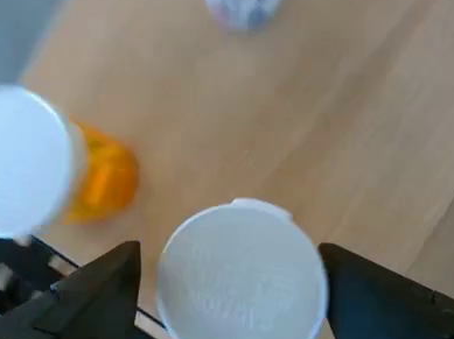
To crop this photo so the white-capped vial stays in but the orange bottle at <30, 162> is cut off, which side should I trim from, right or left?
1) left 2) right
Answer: 1) left
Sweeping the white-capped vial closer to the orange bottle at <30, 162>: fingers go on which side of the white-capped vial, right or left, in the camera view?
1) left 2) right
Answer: 2) right
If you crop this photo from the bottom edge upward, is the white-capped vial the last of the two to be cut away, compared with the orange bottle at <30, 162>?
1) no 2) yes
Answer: 1) no
